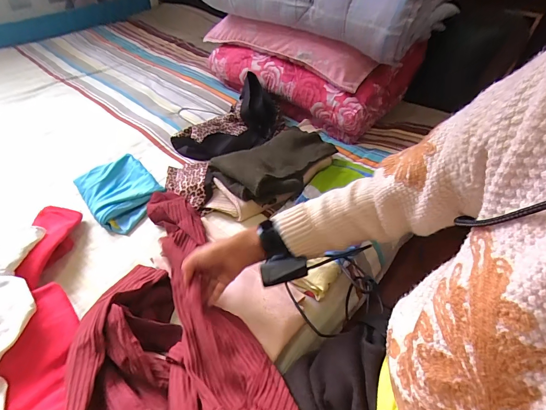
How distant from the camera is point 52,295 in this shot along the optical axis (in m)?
0.52

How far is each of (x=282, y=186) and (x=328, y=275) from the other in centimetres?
23.5

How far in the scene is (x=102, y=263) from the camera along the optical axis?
0.62 metres

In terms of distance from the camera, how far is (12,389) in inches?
16.87

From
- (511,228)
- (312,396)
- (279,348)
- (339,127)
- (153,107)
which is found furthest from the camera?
(153,107)

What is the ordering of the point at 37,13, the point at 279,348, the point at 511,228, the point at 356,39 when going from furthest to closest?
the point at 37,13
the point at 356,39
the point at 279,348
the point at 511,228

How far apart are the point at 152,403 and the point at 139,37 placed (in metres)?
1.39

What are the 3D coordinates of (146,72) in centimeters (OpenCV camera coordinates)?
(-45.7, -47.7, 115.7)

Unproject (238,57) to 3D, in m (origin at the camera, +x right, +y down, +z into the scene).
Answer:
(-0.106, -0.447, 0.976)

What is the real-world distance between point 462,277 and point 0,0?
5.471 feet

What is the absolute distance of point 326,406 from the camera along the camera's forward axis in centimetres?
41.7

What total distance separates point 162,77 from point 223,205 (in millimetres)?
680

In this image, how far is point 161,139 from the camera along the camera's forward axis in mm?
892

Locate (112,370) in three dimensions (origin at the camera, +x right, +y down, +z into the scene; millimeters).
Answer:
(-225, 233, 452)

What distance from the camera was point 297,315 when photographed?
0.54 metres

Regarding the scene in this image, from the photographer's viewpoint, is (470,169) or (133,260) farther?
(133,260)

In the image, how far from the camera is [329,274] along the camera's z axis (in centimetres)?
57.7

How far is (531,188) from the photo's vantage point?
0.21 m

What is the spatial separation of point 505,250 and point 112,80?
4.061 feet

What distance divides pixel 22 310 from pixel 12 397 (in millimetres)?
112

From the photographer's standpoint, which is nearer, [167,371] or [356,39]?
[167,371]

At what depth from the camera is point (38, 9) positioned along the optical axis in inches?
48.53

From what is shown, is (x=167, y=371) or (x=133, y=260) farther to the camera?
(x=133, y=260)
